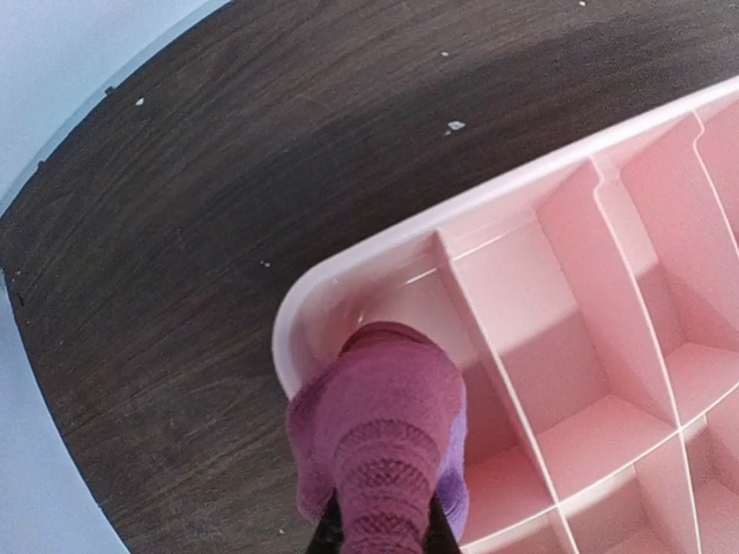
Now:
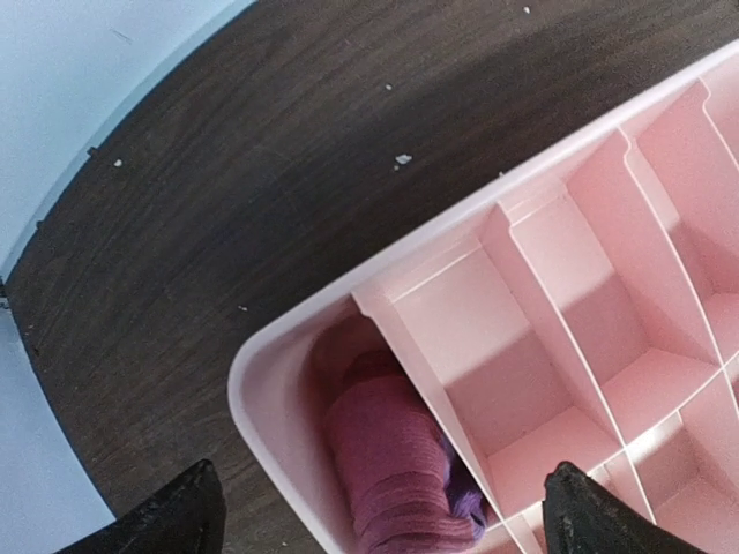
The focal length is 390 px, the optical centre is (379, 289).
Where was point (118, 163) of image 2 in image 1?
[140, 102]
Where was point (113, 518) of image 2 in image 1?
[87, 492]
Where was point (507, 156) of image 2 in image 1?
[559, 137]
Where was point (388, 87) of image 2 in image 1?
[445, 53]
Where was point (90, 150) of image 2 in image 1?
[108, 90]
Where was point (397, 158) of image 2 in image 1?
[450, 124]
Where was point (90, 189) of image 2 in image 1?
[104, 128]
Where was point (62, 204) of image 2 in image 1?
[71, 143]
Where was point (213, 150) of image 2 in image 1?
[249, 95]
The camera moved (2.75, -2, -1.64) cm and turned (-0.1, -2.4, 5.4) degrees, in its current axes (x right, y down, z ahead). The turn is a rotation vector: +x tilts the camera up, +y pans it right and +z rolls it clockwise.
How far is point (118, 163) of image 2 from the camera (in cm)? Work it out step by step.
Same point in image 1: (140, 102)
Lens distortion: too large to triangulate
Depth ≈ 24.0 cm
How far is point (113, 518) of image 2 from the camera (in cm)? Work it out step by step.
Same point in image 1: (87, 492)
Lens distortion: too large to triangulate
Depth ≈ 24.7 cm
